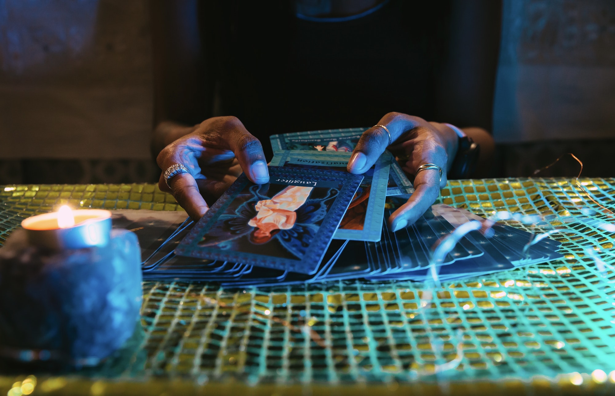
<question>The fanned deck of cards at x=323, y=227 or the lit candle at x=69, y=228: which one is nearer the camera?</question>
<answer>lit candle</answer>
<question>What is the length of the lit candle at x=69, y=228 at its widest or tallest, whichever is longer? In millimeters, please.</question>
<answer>37</answer>
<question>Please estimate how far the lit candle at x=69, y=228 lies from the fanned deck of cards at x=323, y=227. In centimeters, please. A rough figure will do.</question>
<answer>13</answer>
